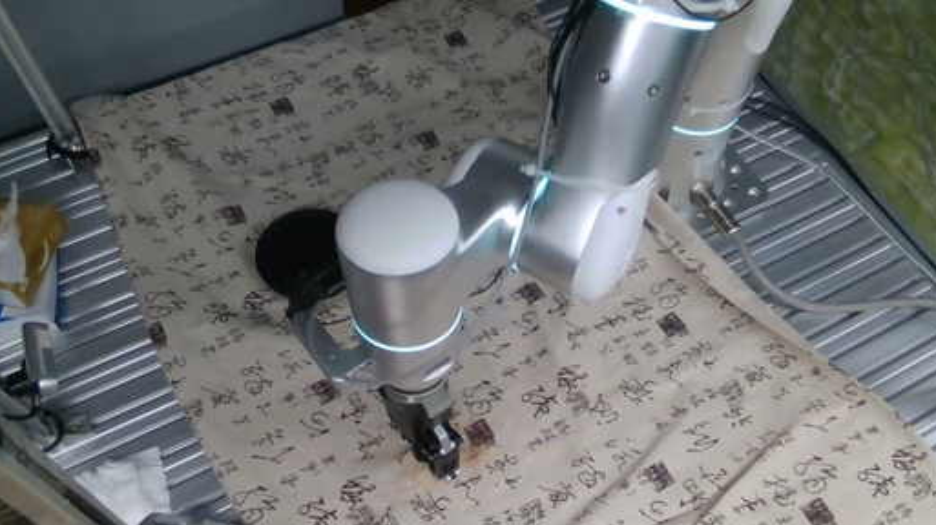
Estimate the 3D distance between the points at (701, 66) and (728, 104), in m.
0.08
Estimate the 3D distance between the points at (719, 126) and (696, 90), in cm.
7.9
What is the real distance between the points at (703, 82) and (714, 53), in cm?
4.3
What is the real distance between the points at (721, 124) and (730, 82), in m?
0.08
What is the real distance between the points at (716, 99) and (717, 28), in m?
0.10
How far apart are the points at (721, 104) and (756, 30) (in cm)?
12.5
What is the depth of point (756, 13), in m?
0.90
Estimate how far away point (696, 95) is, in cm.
102.4
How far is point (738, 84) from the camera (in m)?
1.01
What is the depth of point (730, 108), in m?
1.05
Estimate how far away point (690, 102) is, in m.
1.04
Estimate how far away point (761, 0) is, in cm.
87.9
